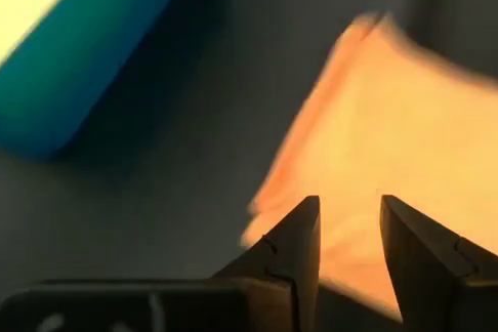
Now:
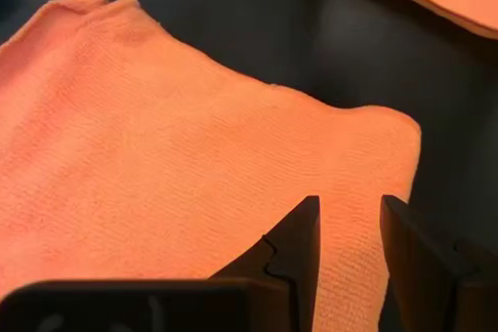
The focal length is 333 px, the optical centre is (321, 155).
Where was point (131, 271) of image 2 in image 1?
hidden
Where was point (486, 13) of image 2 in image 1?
out of view
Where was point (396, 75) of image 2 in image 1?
out of view
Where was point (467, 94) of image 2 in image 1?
out of view
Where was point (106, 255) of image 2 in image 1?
hidden
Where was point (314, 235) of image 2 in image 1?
on the gripper
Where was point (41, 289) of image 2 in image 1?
on the gripper
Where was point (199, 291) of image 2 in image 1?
on the gripper
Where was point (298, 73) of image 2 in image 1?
out of view
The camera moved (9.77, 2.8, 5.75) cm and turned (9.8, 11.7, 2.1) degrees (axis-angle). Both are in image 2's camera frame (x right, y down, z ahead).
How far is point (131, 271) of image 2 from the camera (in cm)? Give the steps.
In image 1: hidden, so can't triangulate
Depth: about 13.1 cm
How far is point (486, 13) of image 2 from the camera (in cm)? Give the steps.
In image 1: out of view, so can't triangulate
Depth: about 25.7 cm
